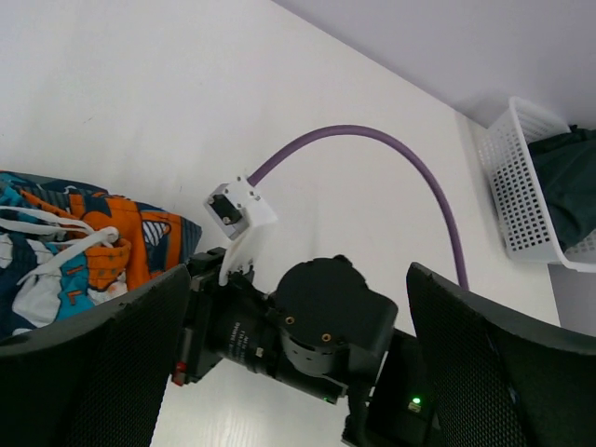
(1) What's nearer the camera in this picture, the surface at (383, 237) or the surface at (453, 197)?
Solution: The surface at (383, 237)
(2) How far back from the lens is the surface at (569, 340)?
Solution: 7.1 cm
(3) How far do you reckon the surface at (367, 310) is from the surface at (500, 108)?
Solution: 79.6 cm
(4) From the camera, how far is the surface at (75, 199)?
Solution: 32.6 cm
